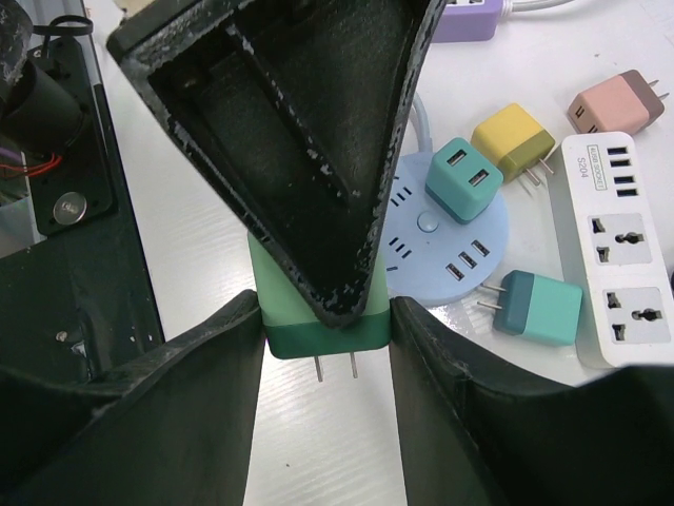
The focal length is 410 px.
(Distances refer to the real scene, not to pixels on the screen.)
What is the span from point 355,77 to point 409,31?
0.016 metres

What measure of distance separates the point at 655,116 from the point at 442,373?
1.053 ft

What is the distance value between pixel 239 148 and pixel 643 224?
279 mm

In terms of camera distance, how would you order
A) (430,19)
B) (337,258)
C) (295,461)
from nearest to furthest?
(430,19) → (337,258) → (295,461)

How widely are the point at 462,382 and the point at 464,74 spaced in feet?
1.092

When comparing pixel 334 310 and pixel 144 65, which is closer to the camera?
pixel 144 65

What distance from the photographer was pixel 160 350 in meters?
0.090

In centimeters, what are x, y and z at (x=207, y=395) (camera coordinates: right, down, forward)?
(-2.4, 2.8, 7.9)

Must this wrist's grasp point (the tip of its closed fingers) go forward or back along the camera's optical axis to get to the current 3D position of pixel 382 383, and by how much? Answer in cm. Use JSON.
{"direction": "forward", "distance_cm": 13.8}

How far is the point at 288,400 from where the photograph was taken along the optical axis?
0.292 metres

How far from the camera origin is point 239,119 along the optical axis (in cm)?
9.5

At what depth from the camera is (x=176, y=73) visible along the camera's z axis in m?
0.085

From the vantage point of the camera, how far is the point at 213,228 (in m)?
0.336

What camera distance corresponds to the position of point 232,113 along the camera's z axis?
0.094 m

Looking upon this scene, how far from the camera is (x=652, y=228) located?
263 mm

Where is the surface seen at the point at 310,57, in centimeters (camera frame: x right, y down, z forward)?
(-0.5, -4.3, 9.3)

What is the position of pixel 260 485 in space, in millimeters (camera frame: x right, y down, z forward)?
(-50, 161, 280)

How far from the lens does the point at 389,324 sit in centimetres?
13.1

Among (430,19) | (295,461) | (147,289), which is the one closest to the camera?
(430,19)

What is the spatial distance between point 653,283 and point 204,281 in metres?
0.308

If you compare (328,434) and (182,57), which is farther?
(328,434)

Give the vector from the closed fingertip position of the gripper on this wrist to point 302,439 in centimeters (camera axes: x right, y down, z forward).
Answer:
(-1.9, 11.2, 13.5)

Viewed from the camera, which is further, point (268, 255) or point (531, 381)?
point (268, 255)

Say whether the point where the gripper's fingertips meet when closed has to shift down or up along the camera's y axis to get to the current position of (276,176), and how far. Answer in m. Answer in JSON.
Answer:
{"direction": "up", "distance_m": 0.036}

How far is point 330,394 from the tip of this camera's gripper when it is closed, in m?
0.163

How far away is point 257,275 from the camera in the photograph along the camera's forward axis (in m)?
0.126

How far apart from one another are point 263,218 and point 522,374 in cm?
6.7
